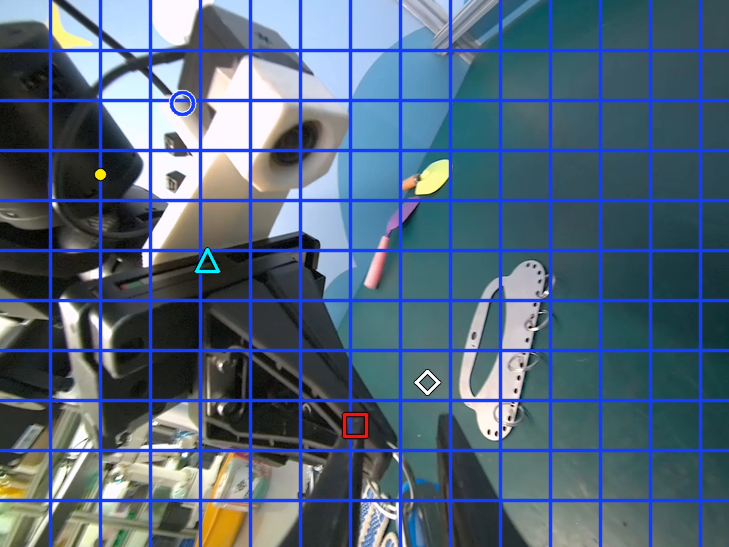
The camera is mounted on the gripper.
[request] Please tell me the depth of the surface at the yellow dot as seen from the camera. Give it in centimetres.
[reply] Around 14.9 centimeters
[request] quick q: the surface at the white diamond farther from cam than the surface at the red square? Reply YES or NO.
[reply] YES
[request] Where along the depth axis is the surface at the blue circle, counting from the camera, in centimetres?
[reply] Around 12.4 centimeters
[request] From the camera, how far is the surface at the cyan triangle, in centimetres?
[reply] Around 12.8 centimeters
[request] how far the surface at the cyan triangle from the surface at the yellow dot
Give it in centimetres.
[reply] Around 6.9 centimeters
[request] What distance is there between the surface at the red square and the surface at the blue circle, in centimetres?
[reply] Around 12.4 centimeters
